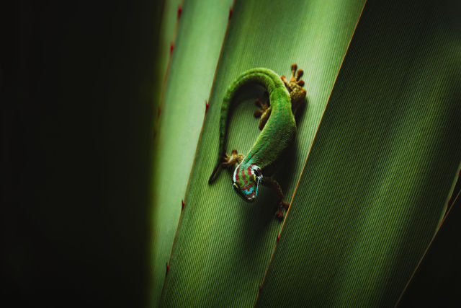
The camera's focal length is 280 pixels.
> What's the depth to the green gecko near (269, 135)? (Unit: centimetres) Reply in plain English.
The green gecko near (269, 135) is at a depth of 11.1 centimetres.
